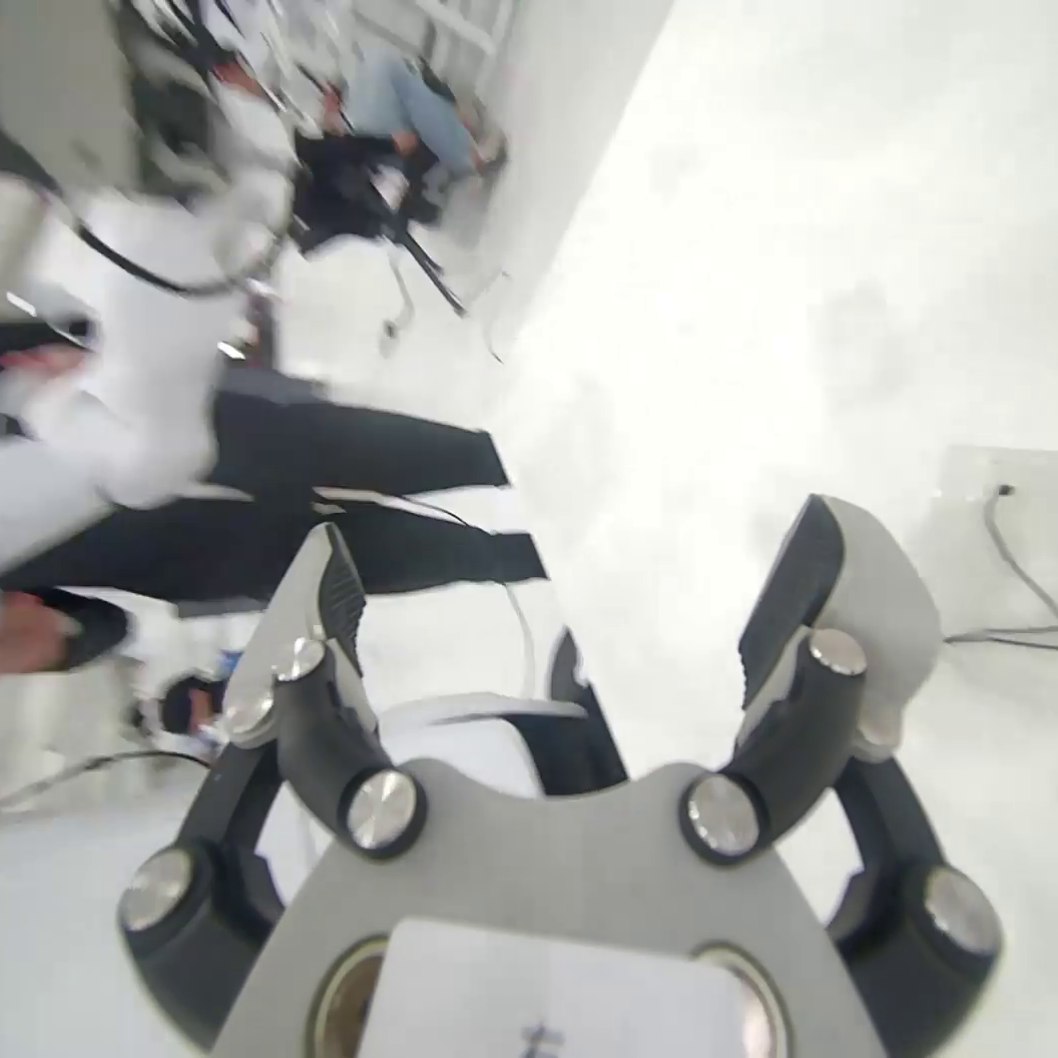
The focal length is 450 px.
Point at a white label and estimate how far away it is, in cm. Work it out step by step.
Pixel: (458, 990)
Edge pixels: (378, 988), (738, 988)
Size in pixels = 738 − 378 = 360 px
Actual size ≈ 3.6 cm
Depth = focal length × actual size / size in pixels = 450 × 3.6 / 360 = 4.5 cm
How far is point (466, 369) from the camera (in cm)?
224.5
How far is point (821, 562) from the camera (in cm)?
8.2
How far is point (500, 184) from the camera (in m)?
1.991
